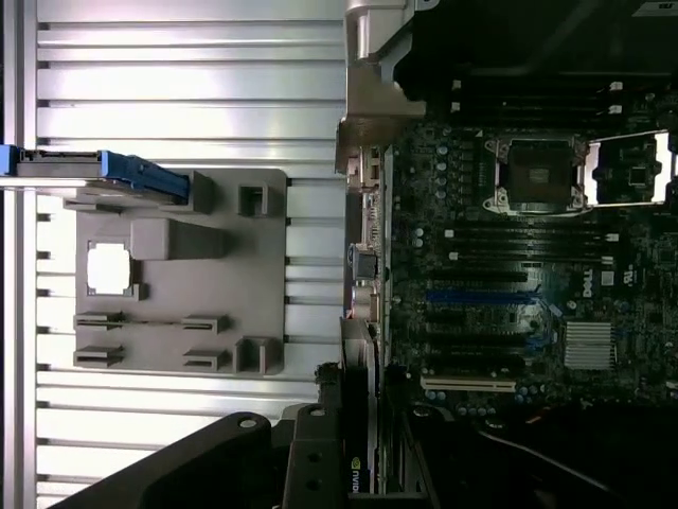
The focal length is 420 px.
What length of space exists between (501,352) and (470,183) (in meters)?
0.163

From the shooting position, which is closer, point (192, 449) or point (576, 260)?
point (192, 449)

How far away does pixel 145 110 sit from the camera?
1.412 ft

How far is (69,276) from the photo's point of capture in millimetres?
442

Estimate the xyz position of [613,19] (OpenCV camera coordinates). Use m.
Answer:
(0.197, -0.171, 0.294)

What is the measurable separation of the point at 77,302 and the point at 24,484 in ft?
0.697

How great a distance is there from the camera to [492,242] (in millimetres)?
392

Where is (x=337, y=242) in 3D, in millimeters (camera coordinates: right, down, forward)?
(-1, -17, 419)

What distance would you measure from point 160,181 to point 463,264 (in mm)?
276

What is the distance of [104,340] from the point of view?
428mm

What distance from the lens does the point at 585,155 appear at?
15.02 inches

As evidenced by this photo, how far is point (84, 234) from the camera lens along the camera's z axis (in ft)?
1.405

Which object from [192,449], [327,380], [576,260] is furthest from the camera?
[576,260]

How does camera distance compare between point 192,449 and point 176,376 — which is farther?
point 176,376

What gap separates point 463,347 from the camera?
398 mm

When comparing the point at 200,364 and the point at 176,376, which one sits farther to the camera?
the point at 176,376

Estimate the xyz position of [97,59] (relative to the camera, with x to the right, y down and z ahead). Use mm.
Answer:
(-252, -210, 433)

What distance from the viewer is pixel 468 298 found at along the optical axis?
395 mm

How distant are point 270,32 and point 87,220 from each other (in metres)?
0.269

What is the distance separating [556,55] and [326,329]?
32.1 centimetres

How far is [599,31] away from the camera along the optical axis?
310 millimetres

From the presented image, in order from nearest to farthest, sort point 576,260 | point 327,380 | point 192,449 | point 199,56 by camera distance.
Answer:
point 192,449
point 327,380
point 576,260
point 199,56

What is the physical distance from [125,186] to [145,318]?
0.182 meters
